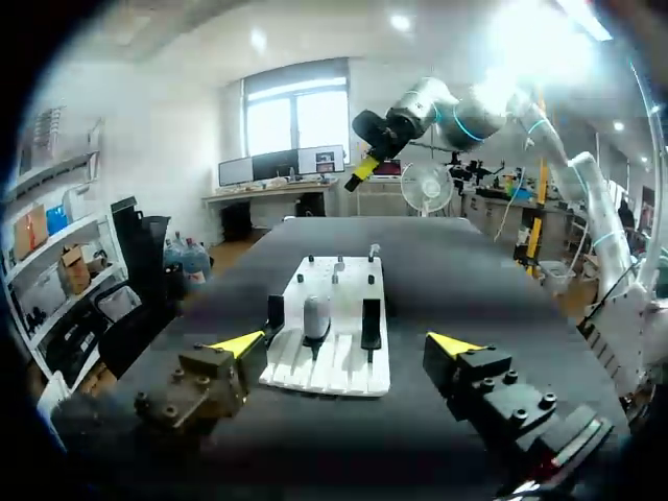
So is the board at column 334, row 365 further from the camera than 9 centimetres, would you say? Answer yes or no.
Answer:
Yes.
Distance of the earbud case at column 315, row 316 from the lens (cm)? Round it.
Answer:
22 centimetres.
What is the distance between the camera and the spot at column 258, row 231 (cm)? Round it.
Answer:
323 centimetres.
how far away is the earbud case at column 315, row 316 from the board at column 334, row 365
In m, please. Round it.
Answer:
0.06 metres.
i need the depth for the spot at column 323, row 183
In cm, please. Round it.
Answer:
233 centimetres.
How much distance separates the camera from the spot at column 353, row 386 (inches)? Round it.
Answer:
7 inches.
